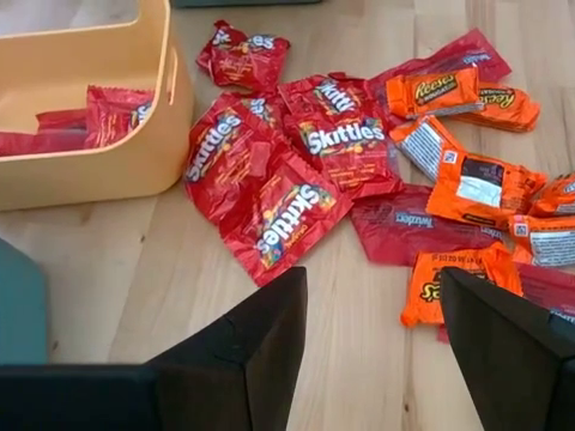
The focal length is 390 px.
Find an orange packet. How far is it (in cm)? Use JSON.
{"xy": [561, 241], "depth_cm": 24.6}
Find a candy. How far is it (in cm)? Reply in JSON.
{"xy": [401, 232], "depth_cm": 26.4}
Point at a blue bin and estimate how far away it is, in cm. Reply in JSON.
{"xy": [1, 285], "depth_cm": 21.5}
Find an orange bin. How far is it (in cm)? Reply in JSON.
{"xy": [25, 72], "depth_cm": 31.6}
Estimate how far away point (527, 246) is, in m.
0.25
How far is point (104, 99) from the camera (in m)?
0.30
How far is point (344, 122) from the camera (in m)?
0.28
